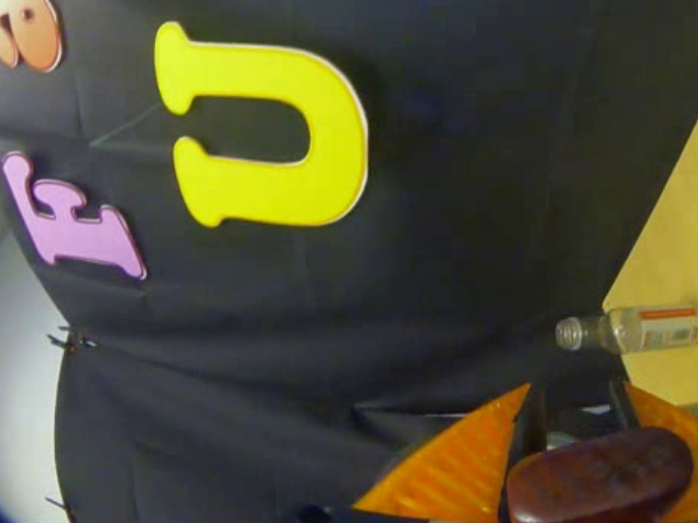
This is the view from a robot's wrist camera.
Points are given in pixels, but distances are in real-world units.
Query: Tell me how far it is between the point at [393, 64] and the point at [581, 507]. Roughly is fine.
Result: around 560 mm
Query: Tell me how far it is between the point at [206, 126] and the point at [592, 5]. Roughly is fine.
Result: around 537 mm
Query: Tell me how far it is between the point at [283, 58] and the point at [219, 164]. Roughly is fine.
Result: around 214 mm
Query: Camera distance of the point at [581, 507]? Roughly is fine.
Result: around 64 mm
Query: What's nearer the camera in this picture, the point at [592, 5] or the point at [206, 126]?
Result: the point at [592, 5]
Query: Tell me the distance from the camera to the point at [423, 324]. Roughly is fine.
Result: around 901 mm
